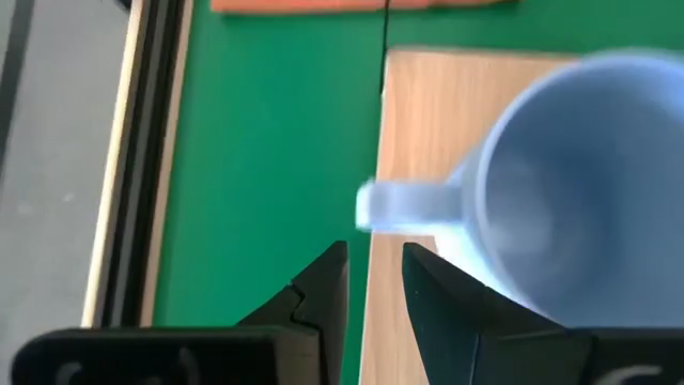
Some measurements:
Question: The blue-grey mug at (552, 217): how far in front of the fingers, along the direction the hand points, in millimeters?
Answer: Roughly 53 millimeters ahead of the tips.

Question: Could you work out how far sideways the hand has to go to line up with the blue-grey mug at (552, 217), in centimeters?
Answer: It comes to 8.8 centimeters to the right.

